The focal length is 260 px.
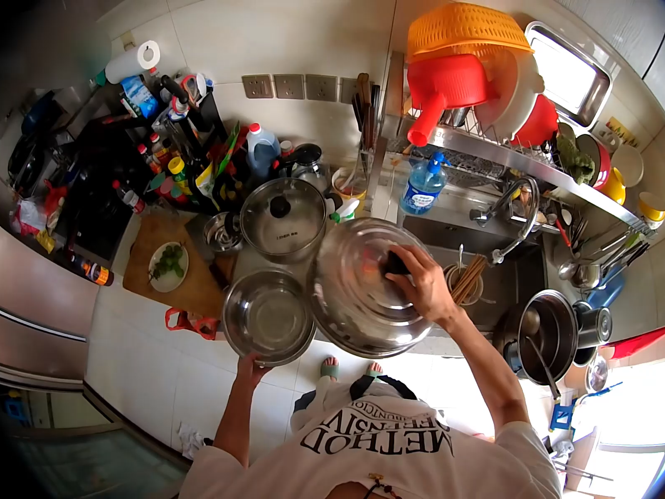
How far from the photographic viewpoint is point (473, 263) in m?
0.795

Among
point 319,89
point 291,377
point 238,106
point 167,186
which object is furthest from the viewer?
point 291,377

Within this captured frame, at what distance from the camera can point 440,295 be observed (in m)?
0.360

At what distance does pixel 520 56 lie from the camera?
0.765 ft

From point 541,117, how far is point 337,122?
1.863 ft

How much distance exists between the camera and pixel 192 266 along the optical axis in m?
0.754

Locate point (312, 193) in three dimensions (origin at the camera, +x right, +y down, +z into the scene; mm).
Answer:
(-68, -182, 823)

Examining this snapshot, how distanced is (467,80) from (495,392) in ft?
1.673

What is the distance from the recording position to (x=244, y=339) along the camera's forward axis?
63.3cm

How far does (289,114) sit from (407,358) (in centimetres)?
140.6

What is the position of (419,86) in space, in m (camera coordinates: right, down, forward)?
(0.141, -0.269, 0.342)

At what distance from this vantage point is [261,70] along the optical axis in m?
0.560

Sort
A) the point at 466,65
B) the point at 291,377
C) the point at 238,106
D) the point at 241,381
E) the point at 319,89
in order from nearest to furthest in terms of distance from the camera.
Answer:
the point at 466,65
the point at 241,381
the point at 319,89
the point at 238,106
the point at 291,377

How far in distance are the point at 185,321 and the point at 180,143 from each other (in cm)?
60.2

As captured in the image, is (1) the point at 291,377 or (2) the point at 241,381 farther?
(1) the point at 291,377

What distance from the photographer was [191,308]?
0.720 metres

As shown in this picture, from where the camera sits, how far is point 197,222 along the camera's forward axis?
0.844 meters

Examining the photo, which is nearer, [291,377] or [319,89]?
[319,89]

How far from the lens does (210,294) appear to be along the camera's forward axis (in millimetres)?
733

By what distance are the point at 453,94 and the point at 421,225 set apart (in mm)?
773

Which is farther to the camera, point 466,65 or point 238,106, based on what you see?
point 238,106

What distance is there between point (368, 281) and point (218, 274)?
516 mm

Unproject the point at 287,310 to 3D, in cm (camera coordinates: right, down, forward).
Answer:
(-13.8, 18.4, 75.6)
